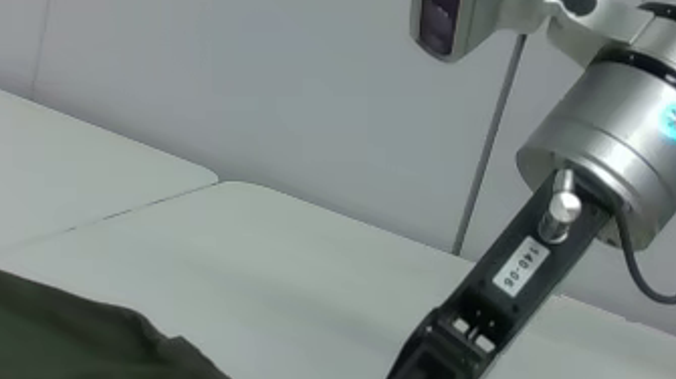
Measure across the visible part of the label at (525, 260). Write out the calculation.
Actual size ≈ 2.1 cm
Endpoints: (503, 289), (539, 243)
Apparent size = sqrt((539 - 503)^2 + (289 - 243)^2) = 58 px
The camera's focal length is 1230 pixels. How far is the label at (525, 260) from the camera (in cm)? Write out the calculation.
Depth = focal length * actual size / apparent size = 1230 * 2.1 / 58 = 44.5 cm
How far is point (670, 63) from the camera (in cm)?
45.6
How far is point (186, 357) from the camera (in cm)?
56.2
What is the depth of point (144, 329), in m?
0.59
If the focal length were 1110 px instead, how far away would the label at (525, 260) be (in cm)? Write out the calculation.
Depth = focal length * actual size / apparent size = 1110 * 2.1 / 58 = 40.2 cm
